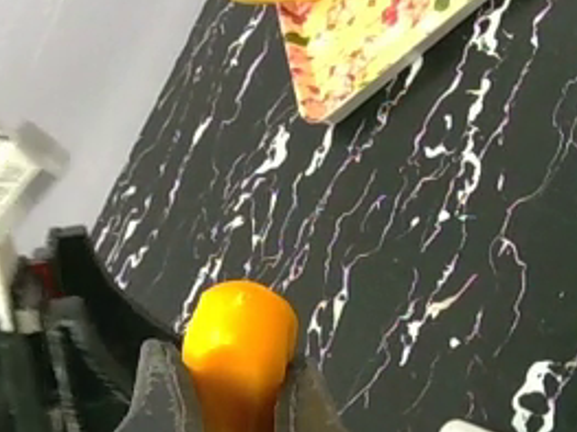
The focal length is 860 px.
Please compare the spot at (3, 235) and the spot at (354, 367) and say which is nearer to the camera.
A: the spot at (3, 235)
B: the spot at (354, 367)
A
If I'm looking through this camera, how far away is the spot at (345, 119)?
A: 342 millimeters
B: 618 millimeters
B
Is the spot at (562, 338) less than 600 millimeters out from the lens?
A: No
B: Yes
B
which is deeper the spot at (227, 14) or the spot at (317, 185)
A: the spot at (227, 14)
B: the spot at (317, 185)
A
